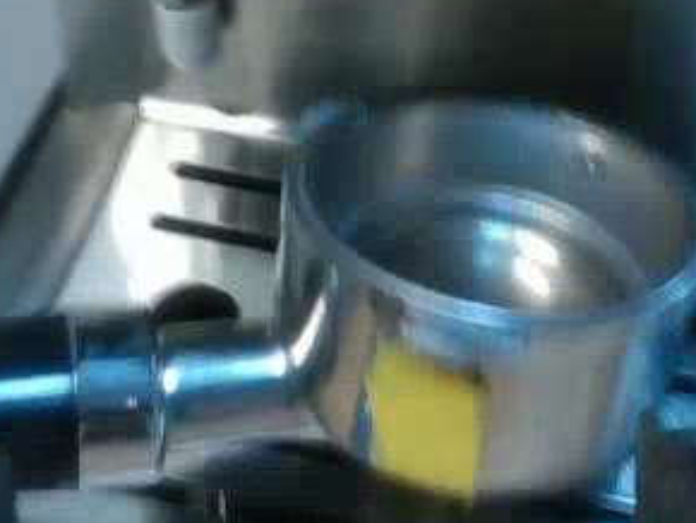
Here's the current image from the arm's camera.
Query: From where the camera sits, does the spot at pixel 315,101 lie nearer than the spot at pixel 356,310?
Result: Nope.
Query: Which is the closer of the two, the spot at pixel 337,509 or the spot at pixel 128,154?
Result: spot at pixel 337,509
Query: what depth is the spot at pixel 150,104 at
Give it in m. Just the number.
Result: 0.339
